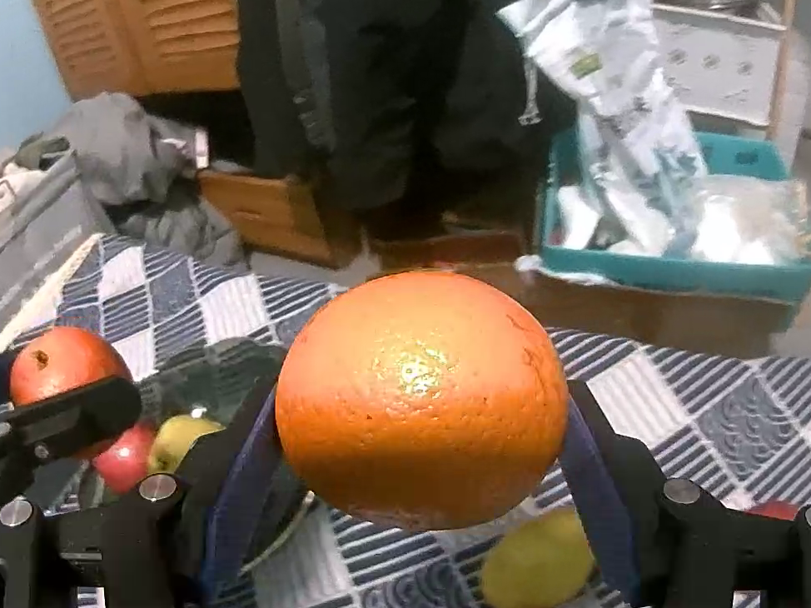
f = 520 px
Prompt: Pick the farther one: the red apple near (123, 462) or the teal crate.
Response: teal crate

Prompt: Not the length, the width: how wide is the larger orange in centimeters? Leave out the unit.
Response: 5.9

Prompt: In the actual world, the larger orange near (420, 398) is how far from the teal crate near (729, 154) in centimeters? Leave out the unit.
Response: 74.7

